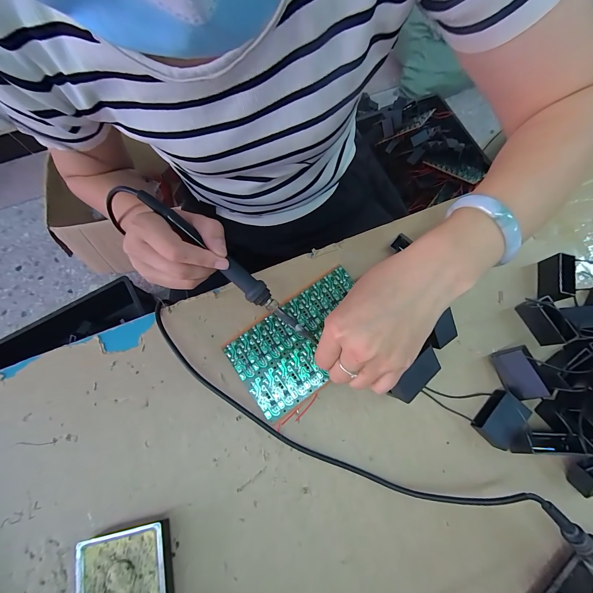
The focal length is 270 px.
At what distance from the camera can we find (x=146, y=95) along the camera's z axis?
217 mm

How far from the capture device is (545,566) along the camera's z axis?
0.796ft

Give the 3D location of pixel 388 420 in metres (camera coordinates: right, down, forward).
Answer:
(0.094, 0.126, 0.277)

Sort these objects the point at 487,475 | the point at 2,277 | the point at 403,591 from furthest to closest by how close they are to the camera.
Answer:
1. the point at 2,277
2. the point at 487,475
3. the point at 403,591

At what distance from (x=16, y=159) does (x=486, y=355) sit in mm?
1876

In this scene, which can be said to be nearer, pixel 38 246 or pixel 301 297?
pixel 301 297

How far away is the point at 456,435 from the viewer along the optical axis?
0.271 metres

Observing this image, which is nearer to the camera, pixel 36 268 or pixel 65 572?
pixel 65 572

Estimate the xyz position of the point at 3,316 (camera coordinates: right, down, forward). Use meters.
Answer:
(-1.113, 0.075, 1.029)

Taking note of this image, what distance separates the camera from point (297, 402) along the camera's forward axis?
0.269 meters

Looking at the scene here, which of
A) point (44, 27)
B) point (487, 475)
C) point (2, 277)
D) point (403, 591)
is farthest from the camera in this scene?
point (2, 277)

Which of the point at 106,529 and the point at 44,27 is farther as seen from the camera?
the point at 106,529

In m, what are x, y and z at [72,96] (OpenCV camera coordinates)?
(-0.187, -0.167, 0.226)

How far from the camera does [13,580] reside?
23.3 cm

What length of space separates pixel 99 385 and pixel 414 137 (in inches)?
37.14

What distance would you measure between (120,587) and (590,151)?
0.515 meters

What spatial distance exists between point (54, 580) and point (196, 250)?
1.020 feet

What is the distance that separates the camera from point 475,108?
4.530ft

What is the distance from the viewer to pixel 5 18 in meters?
0.180

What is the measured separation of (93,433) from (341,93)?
1.304ft

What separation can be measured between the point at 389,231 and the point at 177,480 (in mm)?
350

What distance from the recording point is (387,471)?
0.864 feet

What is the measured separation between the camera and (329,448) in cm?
26.6
